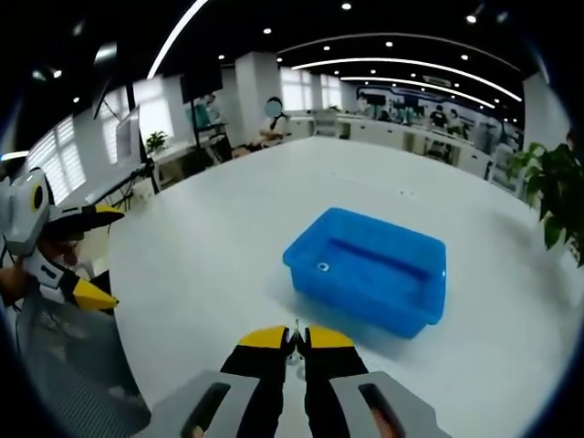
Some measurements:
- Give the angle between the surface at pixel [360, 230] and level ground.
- 81 deg
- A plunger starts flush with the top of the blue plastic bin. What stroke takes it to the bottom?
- 5.1 cm
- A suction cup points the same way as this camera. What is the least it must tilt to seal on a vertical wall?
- 33 deg
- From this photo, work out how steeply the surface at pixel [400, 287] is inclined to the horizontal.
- 1 deg
